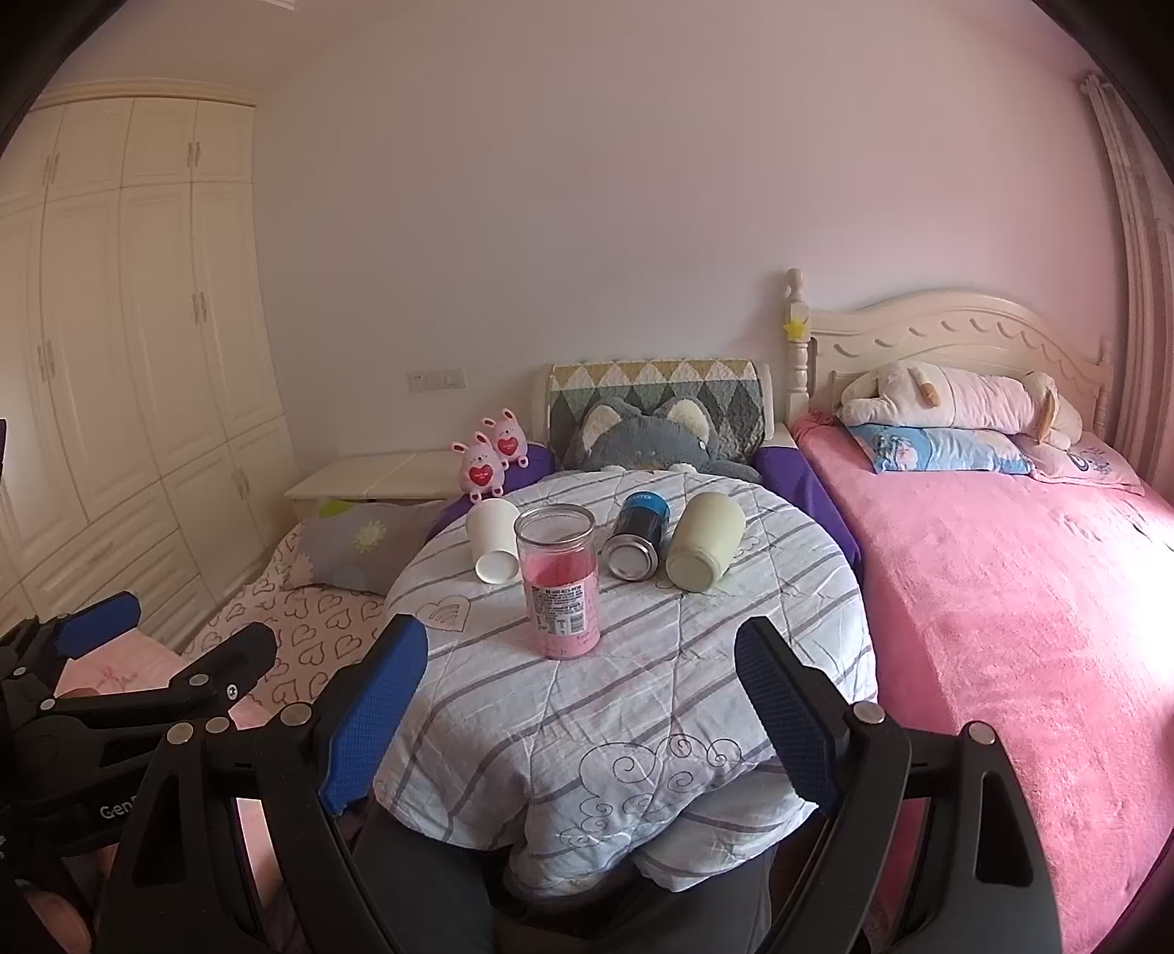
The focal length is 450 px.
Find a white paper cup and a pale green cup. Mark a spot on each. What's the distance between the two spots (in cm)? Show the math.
White paper cup: at (491, 539), depth: about 52.1 cm
Pale green cup: at (706, 542), depth: about 45.7 cm
Offset across the image: about 23.4 cm
Depth offset = 52.1 - 45.7 = 6.4 cm
Straight-line distance = sqrt(offset across the image^2 + depth offset^2) = sqrt(23.4^2 + 6.4^2) = 24.3 cm
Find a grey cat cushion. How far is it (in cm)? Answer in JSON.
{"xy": [645, 440], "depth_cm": 121.5}
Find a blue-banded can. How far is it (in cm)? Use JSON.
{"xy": [635, 537], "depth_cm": 48.8}
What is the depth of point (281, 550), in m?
1.475
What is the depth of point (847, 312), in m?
1.193
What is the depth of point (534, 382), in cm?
158.8
